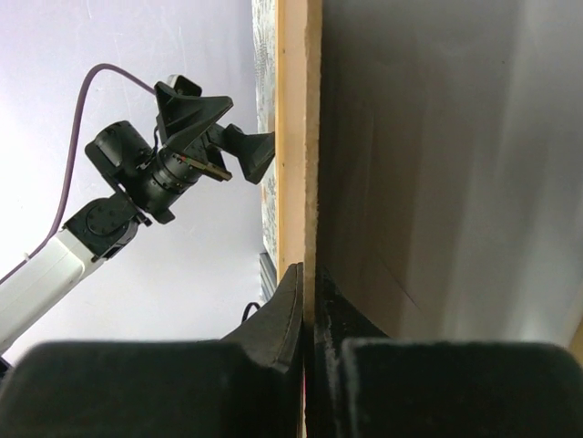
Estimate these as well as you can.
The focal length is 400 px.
How far from the camera would you say the spot at pixel <48, 286> is?
Answer:
0.467 m
How far from the camera would you say the spot at pixel <526, 201> is?
Answer:
0.133 m
How far from the camera would you say the spot at pixel <135, 209> is?
Answer:
0.499 m
